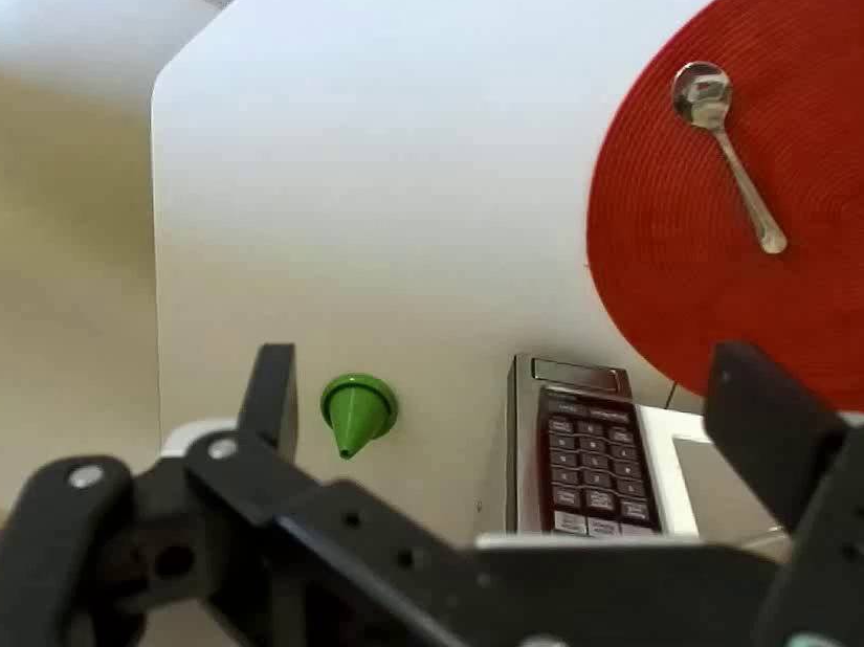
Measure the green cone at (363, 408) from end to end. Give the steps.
True size ~ 6.6 cm
Edge pixels: (327, 424), (395, 395)
Size in the image = sqrt((395 - 327)**2 + (424 - 395)**2) = 74 px
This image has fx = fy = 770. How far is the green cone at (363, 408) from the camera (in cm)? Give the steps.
Depth = focal length * true size / size in the image = 770 * 6.6 / 74 = 68.7 cm
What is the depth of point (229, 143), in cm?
60.4
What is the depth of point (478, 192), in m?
0.59
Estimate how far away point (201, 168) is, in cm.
61.8
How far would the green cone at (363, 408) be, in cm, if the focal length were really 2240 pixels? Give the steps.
Depth = focal length * true size / size in the image = 2240 * 6.6 / 74 = 199.8 cm
